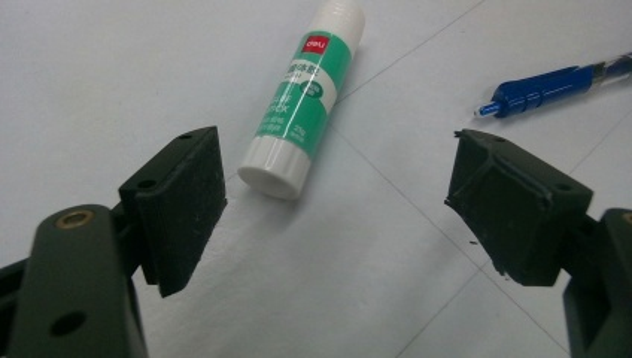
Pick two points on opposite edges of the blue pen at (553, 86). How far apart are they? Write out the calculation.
Actual span ~ 1.3 cm
Endpoints: (550, 73), (557, 100)
Span in pixels = sqrt((557 - 550)**2 + (100 - 73)**2) = 28 px
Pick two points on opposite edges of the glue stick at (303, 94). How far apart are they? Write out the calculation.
Actual span ~ 2.3 cm
Endpoints: (279, 85), (332, 106)
Span in pixels = sqrt((332 - 279)**2 + (106 - 85)**2) = 57 px
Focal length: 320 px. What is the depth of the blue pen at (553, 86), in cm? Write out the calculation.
Depth = focal length * actual span / span in pixels = 320 * 1.3 / 28 = 14.9 cm
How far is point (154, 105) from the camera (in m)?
0.156
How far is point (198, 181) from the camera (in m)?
0.088
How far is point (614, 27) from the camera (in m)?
0.171
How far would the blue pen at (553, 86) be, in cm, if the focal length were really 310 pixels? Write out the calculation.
Depth = focal length * actual span / span in pixels = 310 * 1.3 / 28 = 14.4 cm
